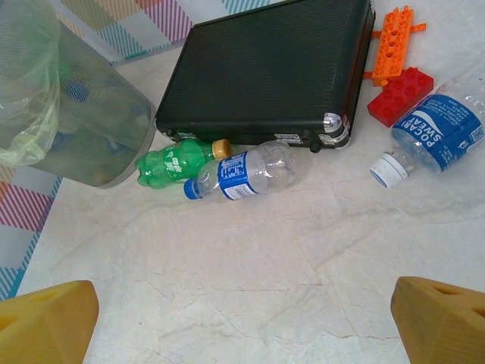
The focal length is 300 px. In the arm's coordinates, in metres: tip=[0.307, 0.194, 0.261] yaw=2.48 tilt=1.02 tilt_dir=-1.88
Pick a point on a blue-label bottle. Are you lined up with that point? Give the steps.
Blue-label bottle: at (246, 173)
Where the gripper would land if it went straight down: (367, 319)
Gap right in the image ≈ -0.098 m
Gap up in the image ≈ 0.160 m
Image right, in the arm's axes = (cos(yaw), sin(yaw)) = (cos(2.48), sin(2.48)) = (-0.789, 0.614)
Image up, in the arm's axes = (-sin(yaw), cos(yaw)) = (-0.614, -0.789)
Move = gap right × image right + gap up × image up = -0.098 × (-0.789, 0.614) + 0.160 × (-0.614, -0.789) = (-0.021, -0.186) m
New position = tip + move = (0.307, 0.194) + (-0.021, -0.186) = (0.286, 0.008) m
Length of the move = √((-0.021)² + (-0.186)²) = 0.187 m
Lined up (within 0.02 m)? 0.187 ≥ 0.02, so no
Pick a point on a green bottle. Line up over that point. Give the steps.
Green bottle: at (177, 160)
Where the gripper would land if it went straight down: (367, 319)
Gap right in the image ≈ -0.207 m
Gap up in the image ≈ 0.207 m
Image right, in the arm's axes = (cos(yaw), sin(yaw)) = (cos(2.48), sin(2.48)) = (-0.789, 0.614)
Image up, in the arm's axes = (-sin(yaw), cos(yaw)) = (-0.614, -0.789)
Move = gap right × image right + gap up × image up = -0.207 × (-0.789, 0.614) + 0.207 × (-0.614, -0.789) = (0.036, -0.290) m
New position = tip + move = (0.307, 0.194) + (0.036, -0.290) = (0.343, -0.096) m
Length of the move = √(0.036² + (-0.290)²) = 0.292 m
Lined up before moving (within 0.02 m)? 0.292 ≥ 0.02, so no
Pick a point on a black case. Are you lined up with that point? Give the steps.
Black case: at (264, 68)
Where the gripper would land if it went straight down: (367, 319)
Gap right in the image ≈ -0.061 m
Gap up in the image ≈ 0.298 m
Image right, in the arm's axes = (cos(yaw), sin(yaw)) = (cos(2.48), sin(2.48)) = (-0.789, 0.614)
Image up, in the arm's axes = (-sin(yaw), cos(yaw)) = (-0.614, -0.789)
Move = gap right × image right + gap up × image up = -0.061 × (-0.789, 0.614) + 0.298 × (-0.614, -0.789) = (-0.135, -0.273) m
New position = tip + move = (0.307, 0.194) + (-0.135, -0.273) = (0.172, -0.079) m
Length of the move = √((-0.135)² + (-0.273)²) = 0.305 m
Lined up (within 0.02 m)? 0.305 ≥ 0.02, so no
